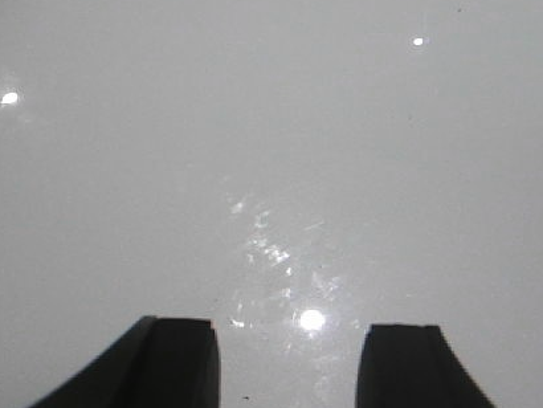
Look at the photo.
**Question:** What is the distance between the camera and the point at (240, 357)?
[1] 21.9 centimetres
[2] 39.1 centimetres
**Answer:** 2

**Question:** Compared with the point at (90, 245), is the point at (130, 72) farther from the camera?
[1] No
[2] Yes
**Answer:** 2

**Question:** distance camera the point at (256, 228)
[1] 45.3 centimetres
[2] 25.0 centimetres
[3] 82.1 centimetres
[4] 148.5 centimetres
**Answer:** 1

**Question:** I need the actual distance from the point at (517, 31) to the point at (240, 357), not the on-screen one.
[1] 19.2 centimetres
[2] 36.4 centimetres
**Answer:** 2

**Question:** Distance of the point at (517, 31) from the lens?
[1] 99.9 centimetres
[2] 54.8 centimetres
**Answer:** 2

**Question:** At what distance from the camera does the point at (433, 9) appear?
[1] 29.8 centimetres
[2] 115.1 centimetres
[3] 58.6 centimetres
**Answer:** 3

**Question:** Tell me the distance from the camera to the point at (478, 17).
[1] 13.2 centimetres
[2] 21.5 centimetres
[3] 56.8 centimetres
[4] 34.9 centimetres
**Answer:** 3

